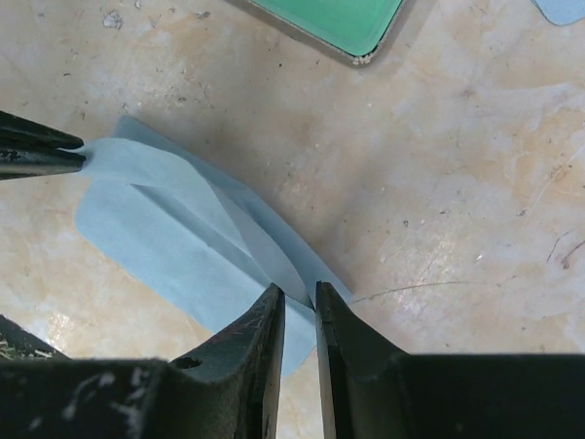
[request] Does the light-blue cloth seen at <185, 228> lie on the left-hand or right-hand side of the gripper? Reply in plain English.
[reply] Left, I think.
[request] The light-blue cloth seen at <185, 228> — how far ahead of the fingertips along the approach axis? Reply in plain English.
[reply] Still 1.6 inches.
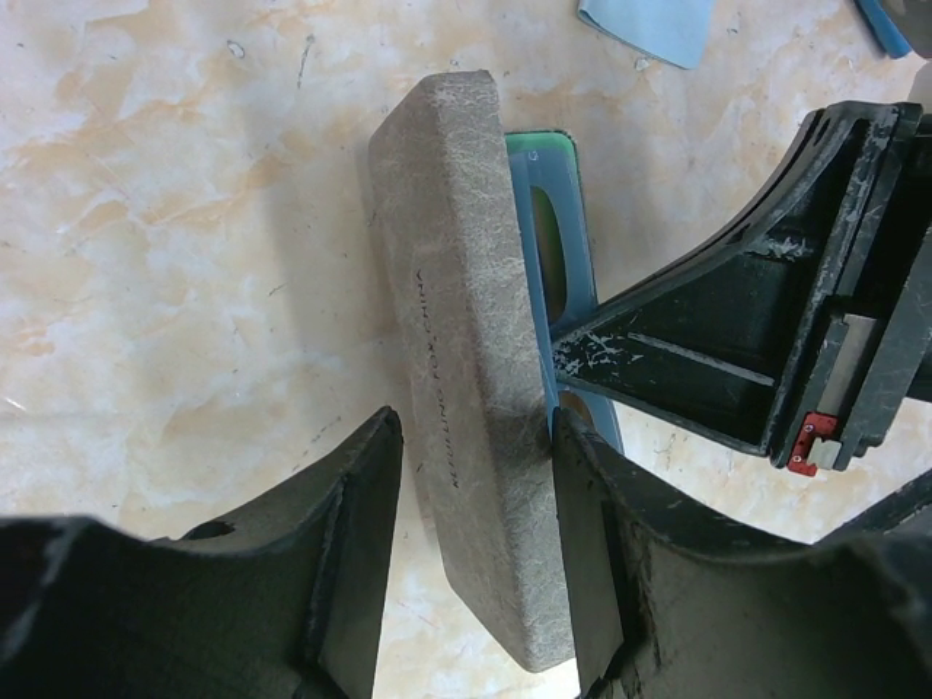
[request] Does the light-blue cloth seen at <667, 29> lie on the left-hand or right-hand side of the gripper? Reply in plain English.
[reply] Right, I think.
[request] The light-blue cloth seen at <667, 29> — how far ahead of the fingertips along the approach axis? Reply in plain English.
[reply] Still 7.5 inches.
